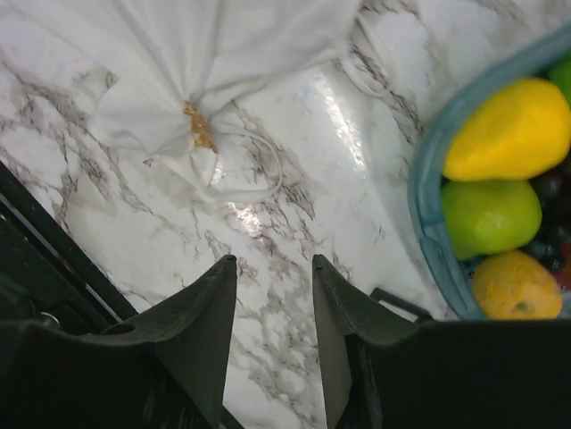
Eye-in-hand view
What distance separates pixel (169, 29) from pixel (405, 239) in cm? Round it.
Somewhere around 27 cm.
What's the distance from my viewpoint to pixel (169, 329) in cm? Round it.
Around 8 cm.
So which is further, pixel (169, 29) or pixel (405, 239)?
Farther: pixel (405, 239)
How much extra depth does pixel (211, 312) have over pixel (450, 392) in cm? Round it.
Around 7 cm deeper.
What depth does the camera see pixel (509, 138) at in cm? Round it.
I'd estimate 23 cm.
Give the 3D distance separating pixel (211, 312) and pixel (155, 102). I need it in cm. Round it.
Close to 22 cm.
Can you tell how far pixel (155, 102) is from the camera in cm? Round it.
About 27 cm.
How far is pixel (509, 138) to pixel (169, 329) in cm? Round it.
I get 24 cm.
